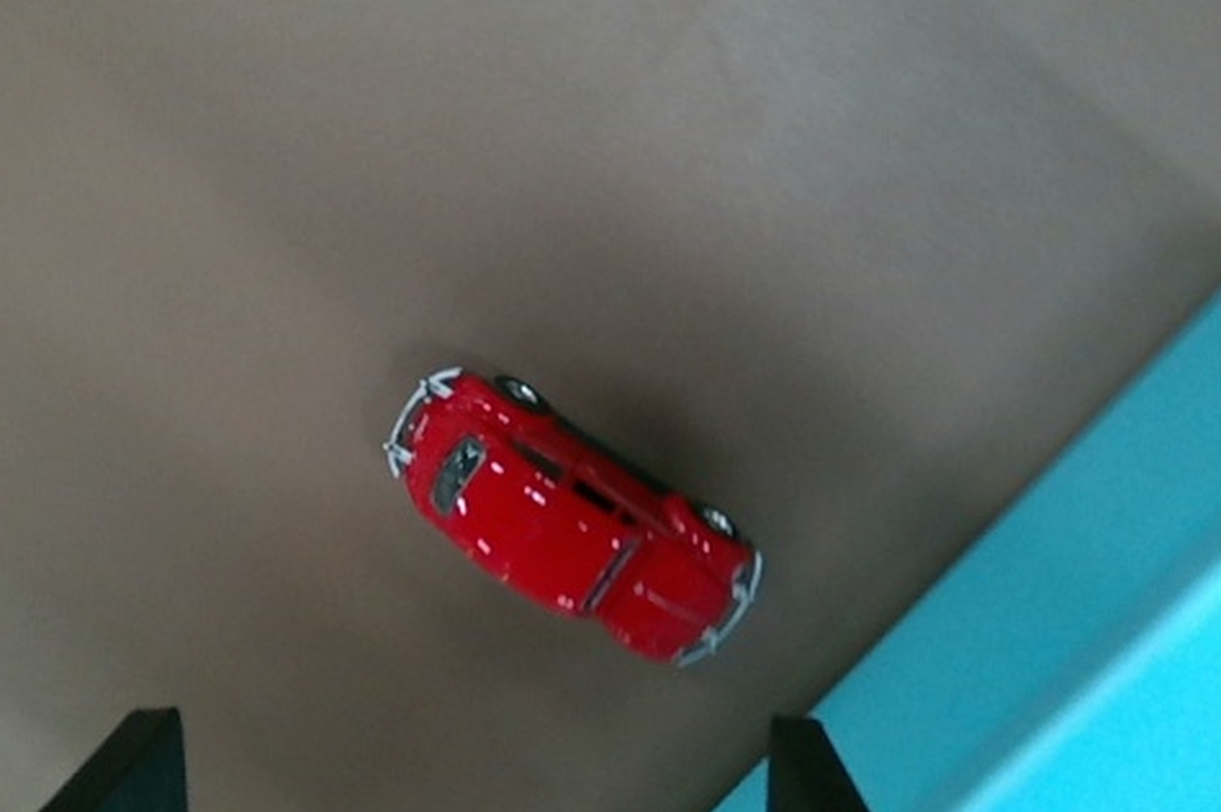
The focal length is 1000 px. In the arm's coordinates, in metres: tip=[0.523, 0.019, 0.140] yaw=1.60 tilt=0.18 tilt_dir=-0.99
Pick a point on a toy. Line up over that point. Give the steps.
Toy: pixel (574, 517)
Going straight down, the gripper lands at: (564, 529)
Gap right in the picture ≈ 0.003 m
Gap up in the picture ≈ 0.003 m
Picture right, in the arm's axes = (cos(yaw), sin(yaw)) = (cos(1.60), sin(1.60)) = (-0.029, 1.000)
Picture up, in the arm's axes = (-sin(yaw), cos(yaw)) = (-1.000, -0.029)
Move = gap right × picture right + gap up × picture up = 0.003 × (-0.029, 1.000) + 0.003 × (-1.000, -0.029) = (-0.003, 0.003) m
New position = tip + move = (0.523, 0.019) + (-0.003, 0.003) = (0.520, 0.022) m
Distance to move = √((-0.003)² + 0.003²) = 0.004 m
Lined up before the move (within 0.02 m)? 0.004 < 0.02, so yes
